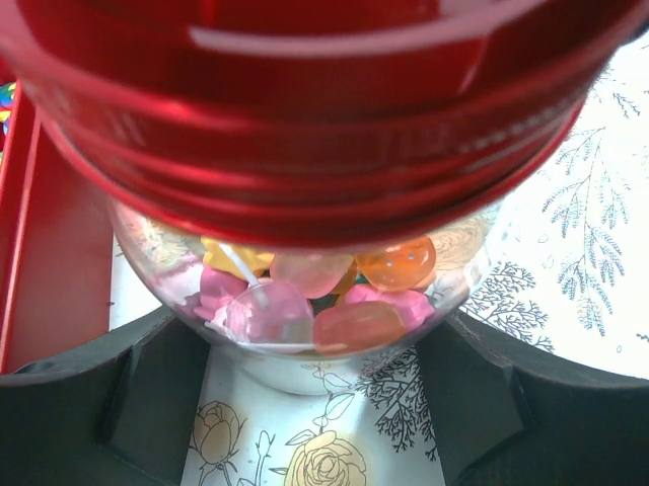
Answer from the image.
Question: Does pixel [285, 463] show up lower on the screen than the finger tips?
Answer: yes

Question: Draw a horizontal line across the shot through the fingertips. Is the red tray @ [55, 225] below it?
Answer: no

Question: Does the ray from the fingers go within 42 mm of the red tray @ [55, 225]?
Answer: no

